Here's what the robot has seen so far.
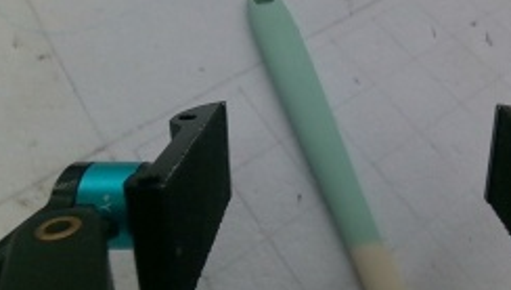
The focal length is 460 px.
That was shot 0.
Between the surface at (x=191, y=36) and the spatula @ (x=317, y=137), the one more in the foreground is the spatula @ (x=317, y=137).
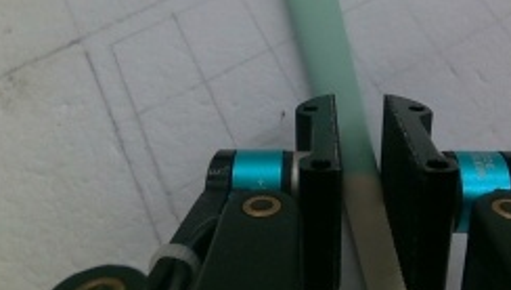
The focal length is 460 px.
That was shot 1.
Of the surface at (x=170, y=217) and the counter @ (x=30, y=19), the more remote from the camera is the counter @ (x=30, y=19).
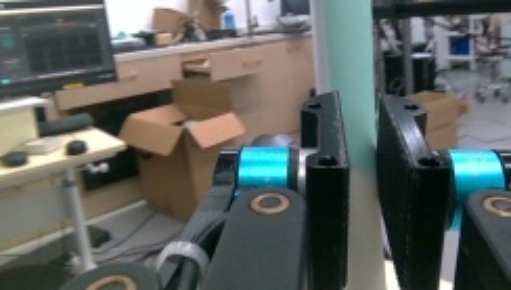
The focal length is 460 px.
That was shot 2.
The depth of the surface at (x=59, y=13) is 1689 millimeters.
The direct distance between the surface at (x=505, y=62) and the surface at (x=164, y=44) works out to 3643 millimeters.
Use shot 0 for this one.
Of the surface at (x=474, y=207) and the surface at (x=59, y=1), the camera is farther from the surface at (x=59, y=1).
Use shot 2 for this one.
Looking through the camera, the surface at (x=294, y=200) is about 73 millimeters away.
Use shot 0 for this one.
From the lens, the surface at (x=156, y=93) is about 159 millimeters away.
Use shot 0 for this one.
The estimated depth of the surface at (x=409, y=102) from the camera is 149 millimeters.
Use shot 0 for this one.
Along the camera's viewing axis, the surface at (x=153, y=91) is 160 millimeters out.
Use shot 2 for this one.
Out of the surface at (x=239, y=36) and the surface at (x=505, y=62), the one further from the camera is the surface at (x=505, y=62).
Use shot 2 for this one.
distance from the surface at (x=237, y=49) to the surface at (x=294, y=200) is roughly 2775 millimeters
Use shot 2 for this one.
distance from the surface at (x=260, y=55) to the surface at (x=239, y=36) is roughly 319 millimeters
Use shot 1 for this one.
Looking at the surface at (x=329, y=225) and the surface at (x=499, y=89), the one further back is the surface at (x=499, y=89).
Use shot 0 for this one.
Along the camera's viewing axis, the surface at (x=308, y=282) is 125 millimeters out.
